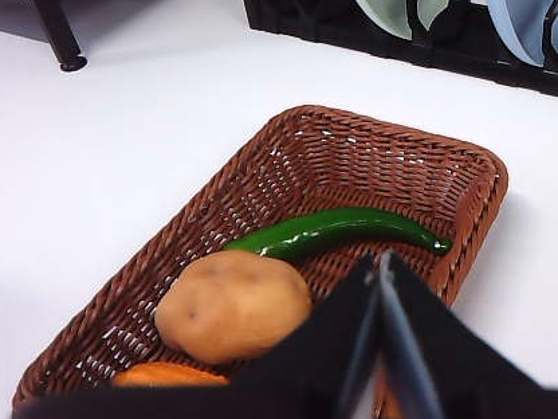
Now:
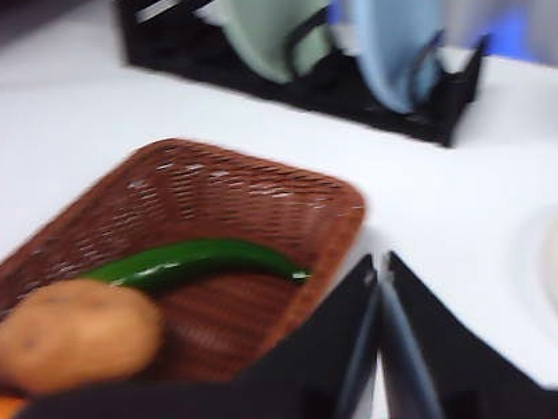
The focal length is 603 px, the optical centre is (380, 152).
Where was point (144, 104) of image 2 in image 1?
[272, 67]
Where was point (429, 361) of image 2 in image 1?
on the gripper
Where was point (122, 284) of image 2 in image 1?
[271, 252]
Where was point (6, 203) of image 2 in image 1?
[156, 169]
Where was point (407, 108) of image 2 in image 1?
[542, 60]
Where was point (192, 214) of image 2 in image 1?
[328, 180]
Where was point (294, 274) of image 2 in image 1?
[435, 244]
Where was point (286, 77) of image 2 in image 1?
[409, 32]
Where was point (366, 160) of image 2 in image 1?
[498, 119]
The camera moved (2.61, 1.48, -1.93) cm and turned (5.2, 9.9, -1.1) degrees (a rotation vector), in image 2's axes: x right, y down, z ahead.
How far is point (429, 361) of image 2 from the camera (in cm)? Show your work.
Match in image 1: it moves with the camera, so can't triangulate
Depth ~ 8.5 cm
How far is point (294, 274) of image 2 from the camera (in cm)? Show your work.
Match in image 1: (435, 244)
Lens distortion: small
With the camera's turn undone = (435, 244) rotated by (-5.2, -9.9, 1.1) degrees = (328, 301)
Shift in x = 328 - 294 = 34 px
Pixels from centre = 328 - 380 = -52 px
Depth = (focal length * move right - pixels from centre * move ahead) / shift = (603 * 2.61 - (-52) * (-1.93)) / 34 = (1573.83 - 100.36) / 34 = 1473.47 / 34 = 43.3 cm
